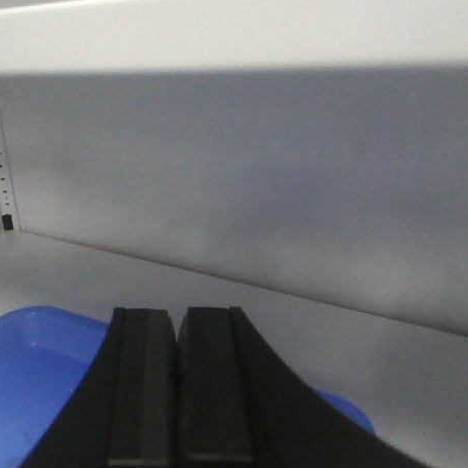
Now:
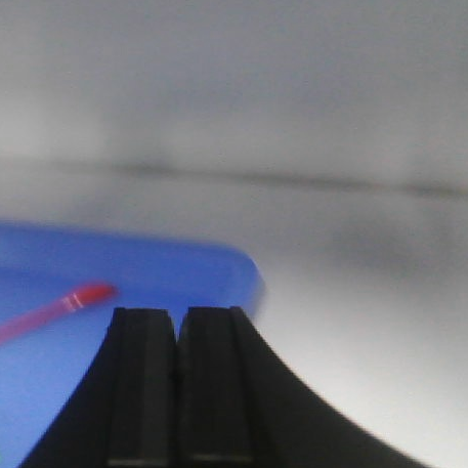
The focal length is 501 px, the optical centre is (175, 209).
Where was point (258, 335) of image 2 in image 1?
on the gripper
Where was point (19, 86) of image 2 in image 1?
[135, 185]
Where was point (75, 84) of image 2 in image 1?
[187, 190]
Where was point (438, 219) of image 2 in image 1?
out of view
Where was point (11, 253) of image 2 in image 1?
hidden
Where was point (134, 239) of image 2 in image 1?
hidden
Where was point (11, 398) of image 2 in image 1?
out of view
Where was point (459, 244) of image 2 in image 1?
out of view
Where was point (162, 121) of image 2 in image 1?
[268, 234]
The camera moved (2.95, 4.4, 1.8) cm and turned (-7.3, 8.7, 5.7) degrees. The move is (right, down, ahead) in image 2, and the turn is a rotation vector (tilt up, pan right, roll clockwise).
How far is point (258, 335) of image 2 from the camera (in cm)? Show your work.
In image 1: it moves with the camera, so can't triangulate
Estimated depth ≈ 10.6 cm
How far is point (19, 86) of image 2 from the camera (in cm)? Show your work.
In image 1: (135, 185)
Lens distortion: small
Corrected for the turn = (135, 185) rotated by (7.3, -8.7, -5.7) degrees = (50, 127)
Disparity in y = 127 - 86 = 41 px
Pixels from centre = 127 - 209 = -82 px
Depth = (focal length · move down - pixels from centre · move ahead) / disparity = (501 · 4.4 - (-82) · 1.8) / 41 = (2204.4 - (-147.6)) / 41 = 2352 / 41 = 57.4 cm
